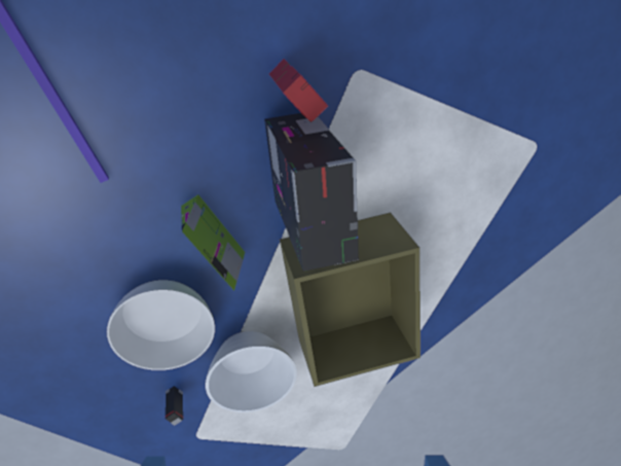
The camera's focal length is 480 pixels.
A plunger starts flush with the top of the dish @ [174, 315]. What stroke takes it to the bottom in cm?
3.8
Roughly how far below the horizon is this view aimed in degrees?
57
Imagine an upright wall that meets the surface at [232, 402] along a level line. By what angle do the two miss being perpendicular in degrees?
75
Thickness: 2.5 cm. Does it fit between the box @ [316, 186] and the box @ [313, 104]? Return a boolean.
False
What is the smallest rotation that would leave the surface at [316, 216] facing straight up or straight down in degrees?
0
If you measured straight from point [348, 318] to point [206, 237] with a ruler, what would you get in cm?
26.1
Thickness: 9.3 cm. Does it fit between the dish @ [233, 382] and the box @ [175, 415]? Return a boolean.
False
